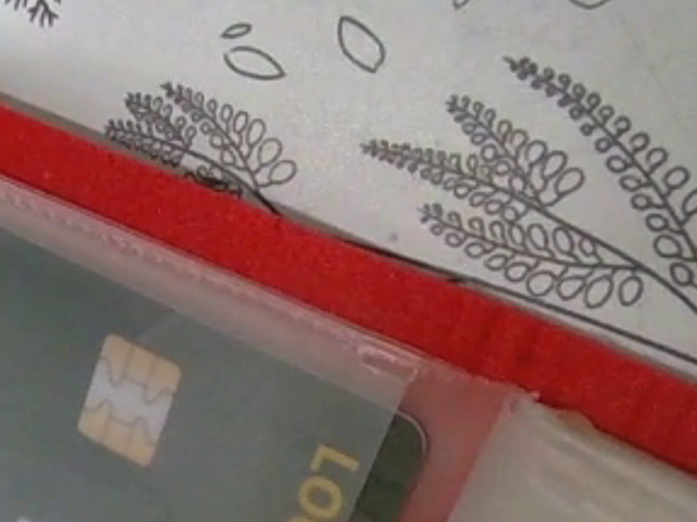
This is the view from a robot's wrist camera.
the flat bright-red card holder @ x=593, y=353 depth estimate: 7.9 centimeters
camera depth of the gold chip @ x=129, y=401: 8.9 centimeters
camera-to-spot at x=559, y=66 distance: 8.1 centimeters
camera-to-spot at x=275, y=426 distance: 8.4 centimeters
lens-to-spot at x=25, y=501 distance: 9.4 centimeters
